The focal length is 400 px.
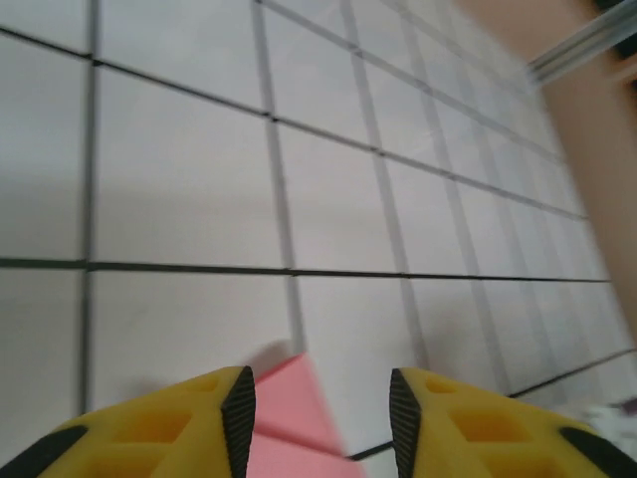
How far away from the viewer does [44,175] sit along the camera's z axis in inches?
6.08

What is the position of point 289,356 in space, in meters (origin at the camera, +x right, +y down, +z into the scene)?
(-0.014, 0.058, 0.199)

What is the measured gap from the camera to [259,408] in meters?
0.170

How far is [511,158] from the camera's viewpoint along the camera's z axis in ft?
1.622

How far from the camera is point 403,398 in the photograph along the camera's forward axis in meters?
0.081

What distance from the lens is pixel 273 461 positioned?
0.559ft

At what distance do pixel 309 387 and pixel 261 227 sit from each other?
0.282ft

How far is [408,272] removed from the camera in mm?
284

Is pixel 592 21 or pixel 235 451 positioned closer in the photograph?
pixel 235 451

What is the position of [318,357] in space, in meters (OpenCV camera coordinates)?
(0.001, 0.062, 0.210)

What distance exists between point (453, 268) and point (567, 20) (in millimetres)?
613

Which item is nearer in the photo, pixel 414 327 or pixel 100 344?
pixel 100 344

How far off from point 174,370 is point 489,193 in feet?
1.208

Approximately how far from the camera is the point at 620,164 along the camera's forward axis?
651 millimetres

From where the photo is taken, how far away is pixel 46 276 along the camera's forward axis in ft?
0.473

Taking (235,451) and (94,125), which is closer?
(235,451)

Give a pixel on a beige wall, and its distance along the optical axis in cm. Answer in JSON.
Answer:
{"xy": [597, 149], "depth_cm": 67.8}

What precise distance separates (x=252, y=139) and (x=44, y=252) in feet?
0.404
